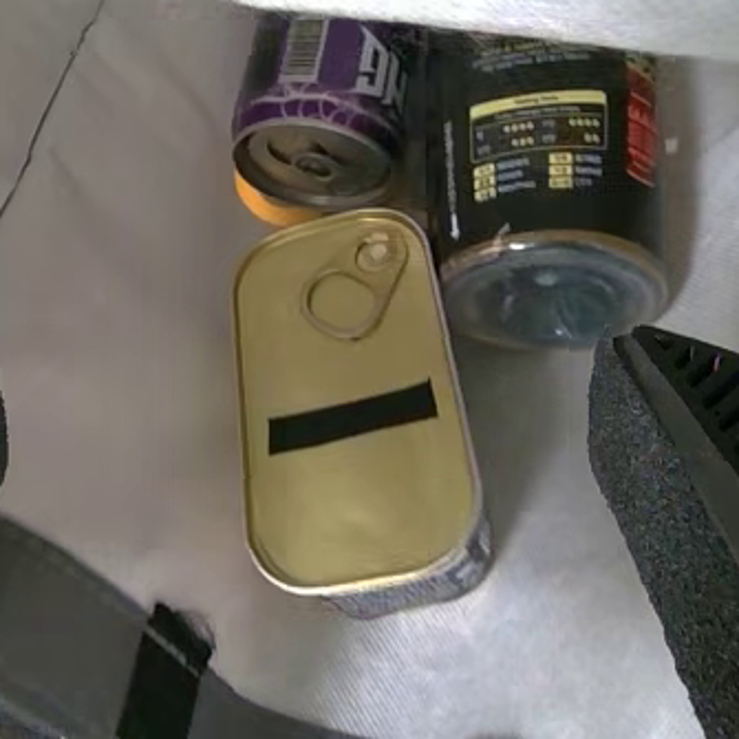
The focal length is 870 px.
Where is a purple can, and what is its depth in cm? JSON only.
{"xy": [320, 113], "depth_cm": 24.8}
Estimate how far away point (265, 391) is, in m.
0.23
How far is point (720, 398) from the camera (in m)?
0.10
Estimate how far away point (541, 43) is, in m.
0.24
